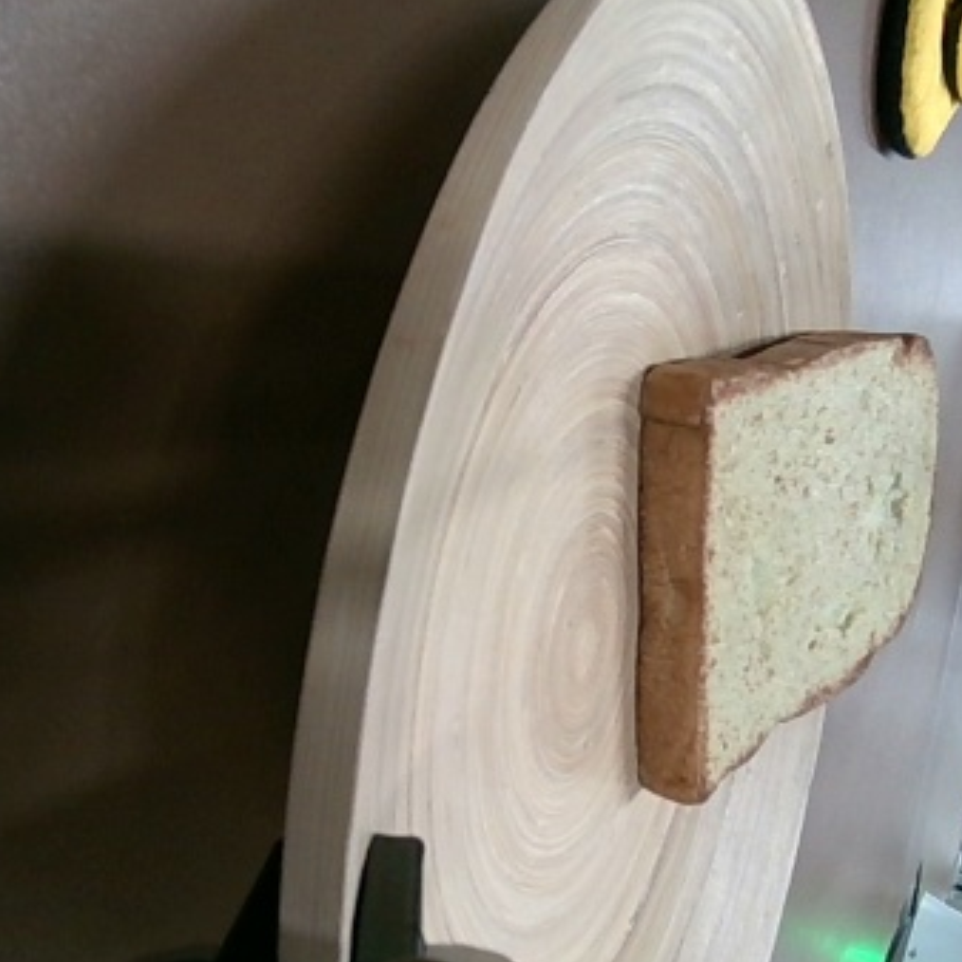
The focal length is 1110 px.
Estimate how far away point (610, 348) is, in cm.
24.4
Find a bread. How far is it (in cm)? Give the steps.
Position in the image: (784, 513)
Opposite edges: (783, 722), (788, 338)
Apparent span = √((788 - 783)² + (722 - 338)²) = 384 px
Real span ≈ 10.9 cm
Depth = focal length × real span / apparent span = 1110 × 10.9 / 384 = 31.5 cm
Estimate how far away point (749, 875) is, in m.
0.35
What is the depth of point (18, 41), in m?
0.13
